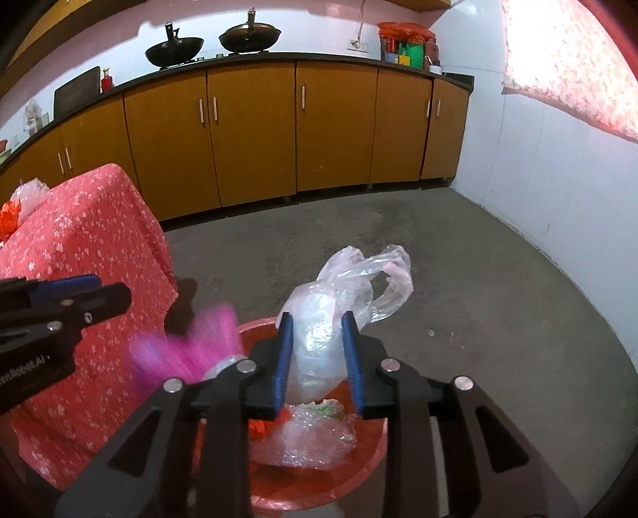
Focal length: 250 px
The distance from the camera to point <475, 363> is 55 cm.
The depth of point <334, 177> is 123 cm.
From the look of it, point <311, 127> is 101 cm from the camera.
Measured from the camera, point <339, 268> is 15 cm away.
Looking through the camera, point <170, 116> is about 75 cm away.
